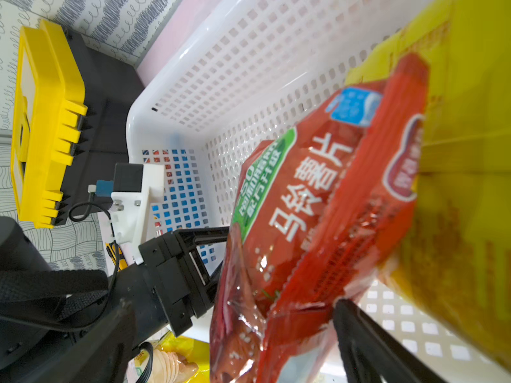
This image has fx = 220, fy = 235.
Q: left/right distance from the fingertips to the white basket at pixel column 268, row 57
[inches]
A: 1.3 inches to the right
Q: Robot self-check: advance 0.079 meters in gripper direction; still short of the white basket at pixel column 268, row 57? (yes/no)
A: Yes
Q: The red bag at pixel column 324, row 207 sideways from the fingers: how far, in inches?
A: 1.2 inches to the right
